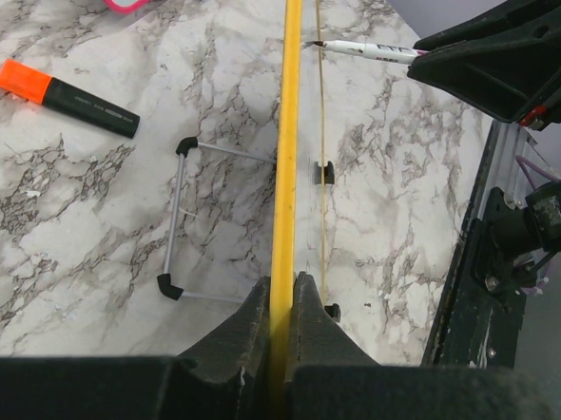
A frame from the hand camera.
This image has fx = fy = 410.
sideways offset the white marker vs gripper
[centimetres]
right: 6.2

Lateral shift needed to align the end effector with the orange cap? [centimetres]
left: 21.6

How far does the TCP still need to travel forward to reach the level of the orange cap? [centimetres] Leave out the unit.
21.8

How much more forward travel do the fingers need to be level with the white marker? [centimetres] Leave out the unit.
19.1

